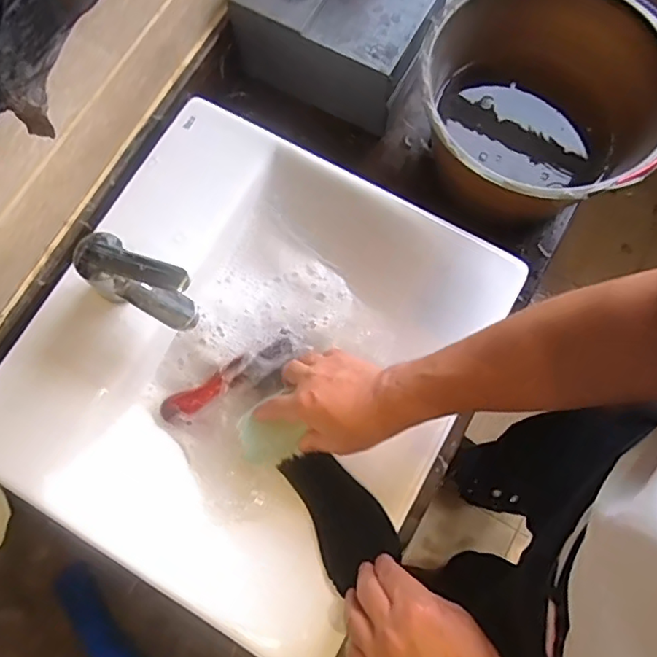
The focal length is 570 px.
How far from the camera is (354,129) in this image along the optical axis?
2.487 feet

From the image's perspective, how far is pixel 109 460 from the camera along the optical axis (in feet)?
1.942

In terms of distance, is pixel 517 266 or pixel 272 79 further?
pixel 272 79

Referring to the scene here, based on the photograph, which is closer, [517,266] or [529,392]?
[529,392]

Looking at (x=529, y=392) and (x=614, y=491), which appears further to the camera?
(x=529, y=392)

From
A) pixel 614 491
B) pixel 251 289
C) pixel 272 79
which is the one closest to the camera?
pixel 614 491

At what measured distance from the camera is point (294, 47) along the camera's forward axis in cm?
67.8

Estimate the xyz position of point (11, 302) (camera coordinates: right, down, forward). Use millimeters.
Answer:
(-353, -30, 626)

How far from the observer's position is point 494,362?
0.432 meters

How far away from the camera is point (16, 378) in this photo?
1.885 ft

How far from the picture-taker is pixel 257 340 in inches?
24.91

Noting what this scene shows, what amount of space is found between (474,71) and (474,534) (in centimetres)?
95.8

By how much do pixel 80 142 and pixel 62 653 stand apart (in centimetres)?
57.0

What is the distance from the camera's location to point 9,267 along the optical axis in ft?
1.961

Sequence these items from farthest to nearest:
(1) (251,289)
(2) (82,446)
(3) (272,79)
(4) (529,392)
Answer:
(3) (272,79), (1) (251,289), (2) (82,446), (4) (529,392)

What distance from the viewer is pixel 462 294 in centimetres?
60.8

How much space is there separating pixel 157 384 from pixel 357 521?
0.261 meters

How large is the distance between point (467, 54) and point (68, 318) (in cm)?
55.8

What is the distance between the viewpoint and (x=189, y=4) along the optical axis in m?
0.645

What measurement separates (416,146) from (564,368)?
44.6 cm

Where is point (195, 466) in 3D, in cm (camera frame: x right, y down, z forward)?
(-14.0, 14.4, 60.3)

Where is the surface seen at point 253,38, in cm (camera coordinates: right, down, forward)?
(-9.6, -37.2, 71.0)

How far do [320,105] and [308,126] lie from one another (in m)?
0.033
